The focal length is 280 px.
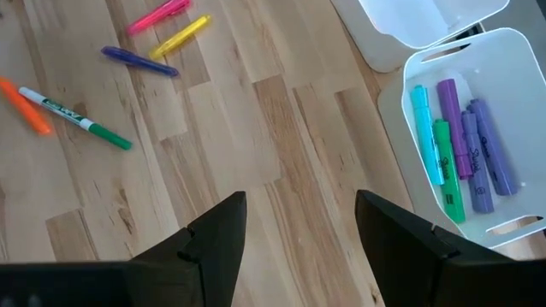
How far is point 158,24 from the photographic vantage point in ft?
1.103

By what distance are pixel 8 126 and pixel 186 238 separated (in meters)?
0.369

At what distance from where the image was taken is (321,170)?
325mm

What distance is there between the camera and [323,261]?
0.313 metres

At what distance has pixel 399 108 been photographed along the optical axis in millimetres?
287

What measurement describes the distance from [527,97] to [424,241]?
0.327 metres

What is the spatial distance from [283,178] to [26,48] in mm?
334

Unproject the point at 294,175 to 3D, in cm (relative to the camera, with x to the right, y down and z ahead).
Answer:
(2.6, 2.6, 32.3)

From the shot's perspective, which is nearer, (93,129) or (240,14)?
(93,129)

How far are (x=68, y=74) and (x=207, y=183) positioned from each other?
0.675 feet

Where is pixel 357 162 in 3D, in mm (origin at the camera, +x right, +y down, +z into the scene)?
(100, 11, 328)

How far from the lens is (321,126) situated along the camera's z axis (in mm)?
332

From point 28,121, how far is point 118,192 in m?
0.126

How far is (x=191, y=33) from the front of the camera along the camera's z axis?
1.089 feet

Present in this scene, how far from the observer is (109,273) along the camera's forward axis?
0.036 meters

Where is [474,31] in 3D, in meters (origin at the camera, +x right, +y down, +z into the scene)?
(0.249, -0.151, 0.337)

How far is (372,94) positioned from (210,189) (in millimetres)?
225

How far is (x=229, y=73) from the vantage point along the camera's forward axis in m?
0.334

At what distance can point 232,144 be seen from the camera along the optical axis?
0.323 meters
